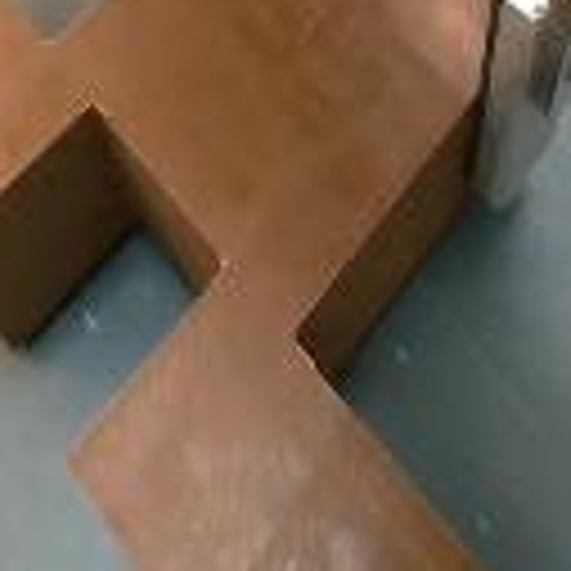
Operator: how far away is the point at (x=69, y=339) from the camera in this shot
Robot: 14.3 centimeters.
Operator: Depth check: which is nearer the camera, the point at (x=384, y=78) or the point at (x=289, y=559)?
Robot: The point at (x=289, y=559).
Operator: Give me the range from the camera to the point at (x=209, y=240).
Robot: 11.4 centimeters.
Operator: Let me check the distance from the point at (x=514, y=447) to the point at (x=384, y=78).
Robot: 5.6 centimeters.
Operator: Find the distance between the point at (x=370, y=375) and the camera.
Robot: 13.5 centimeters.
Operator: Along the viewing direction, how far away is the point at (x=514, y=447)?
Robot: 12.8 centimeters.
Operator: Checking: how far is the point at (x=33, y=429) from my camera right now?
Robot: 13.7 centimeters.
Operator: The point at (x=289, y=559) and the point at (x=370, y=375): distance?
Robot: 4.4 centimeters.
